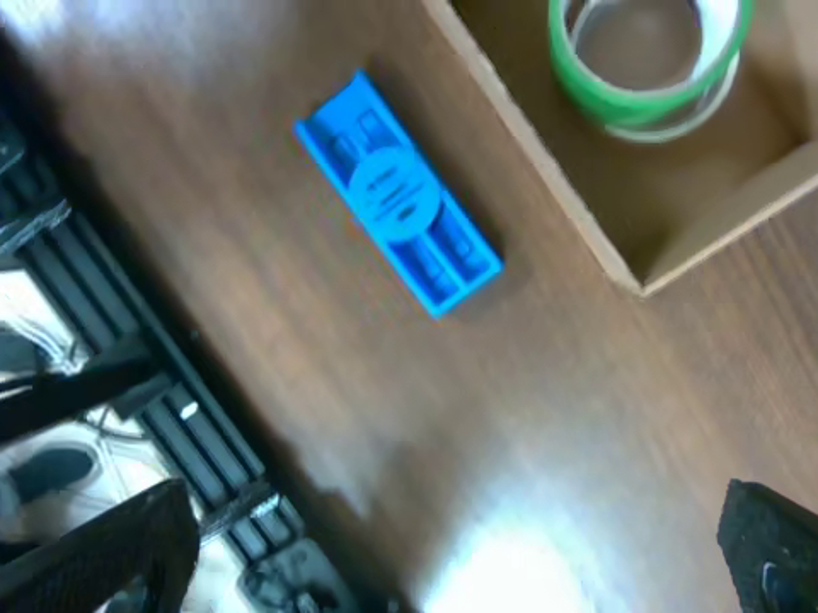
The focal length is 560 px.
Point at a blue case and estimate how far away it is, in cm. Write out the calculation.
Location: (428, 239)
Edges: (329, 102), (470, 295)
Size in the image = √((470 − 329)² + (295 − 102)²) = 239 px
Physical size ≈ 14.2 cm
Distance from the camera = focal length × physical size / size in the image = 560 × 14.2 / 239 = 33.3 cm
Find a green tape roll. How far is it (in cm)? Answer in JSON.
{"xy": [626, 109], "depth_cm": 29.2}
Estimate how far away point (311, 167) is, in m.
0.353
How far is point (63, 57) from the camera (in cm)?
36.0
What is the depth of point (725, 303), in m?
0.338
